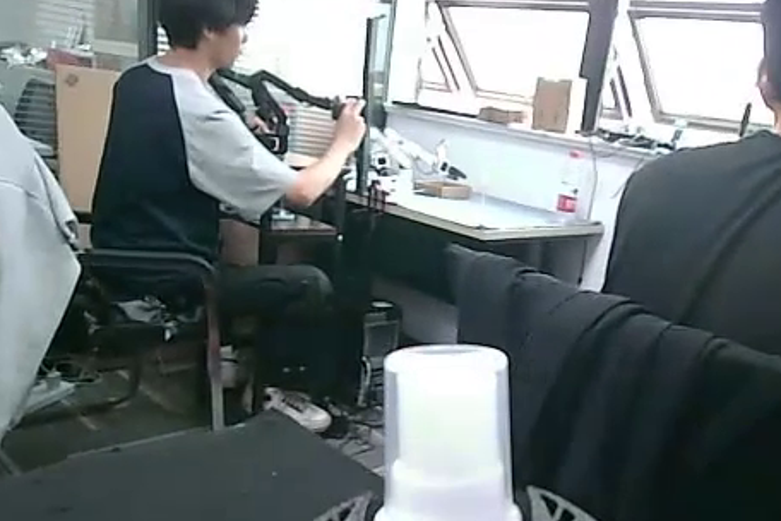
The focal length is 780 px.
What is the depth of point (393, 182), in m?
2.270
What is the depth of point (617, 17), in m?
2.250
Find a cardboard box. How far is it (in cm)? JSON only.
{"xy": [560, 100], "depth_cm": 239.2}
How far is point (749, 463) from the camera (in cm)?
63.3
